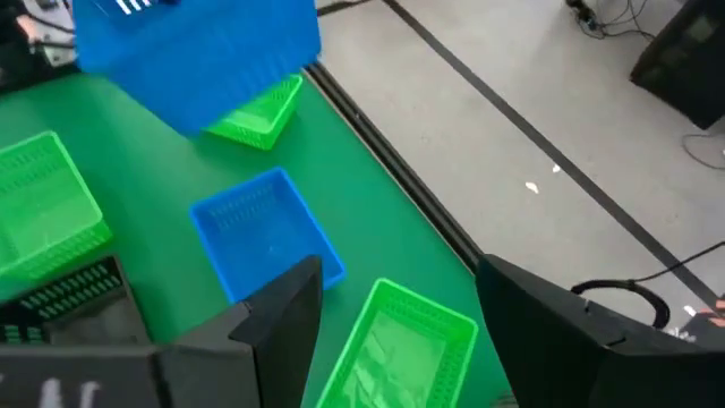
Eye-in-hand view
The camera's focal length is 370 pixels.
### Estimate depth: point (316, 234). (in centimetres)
41.2

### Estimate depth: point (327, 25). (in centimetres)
199.9

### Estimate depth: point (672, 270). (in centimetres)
143.9

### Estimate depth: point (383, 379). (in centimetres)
38.2

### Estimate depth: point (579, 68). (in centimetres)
201.0

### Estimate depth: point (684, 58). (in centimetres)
177.6

